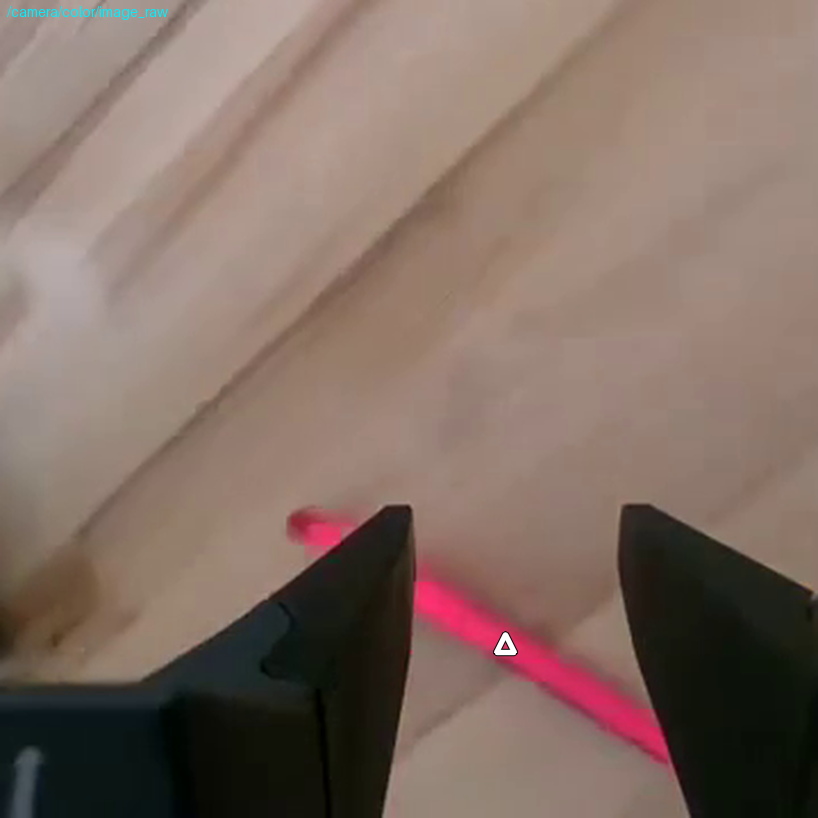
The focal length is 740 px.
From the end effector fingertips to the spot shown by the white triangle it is 12.4 cm.
